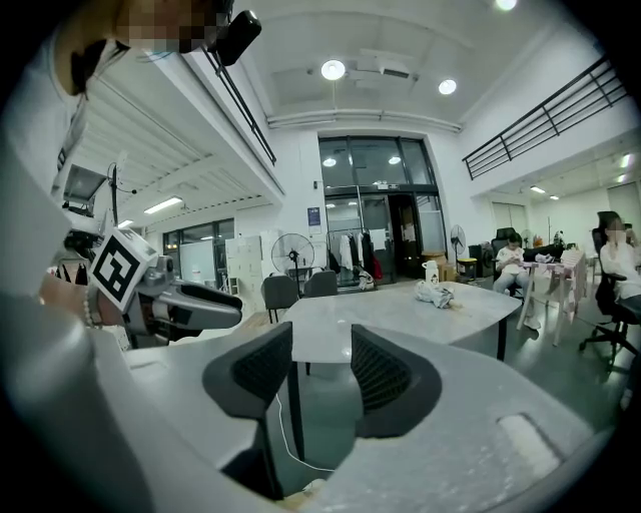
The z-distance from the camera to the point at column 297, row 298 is 188 cm.
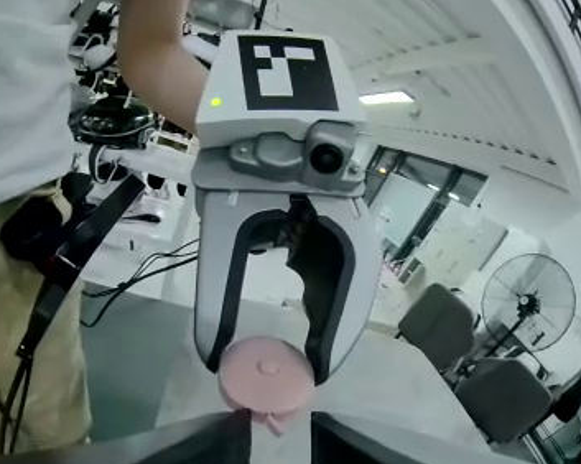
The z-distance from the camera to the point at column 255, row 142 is 13 cm.
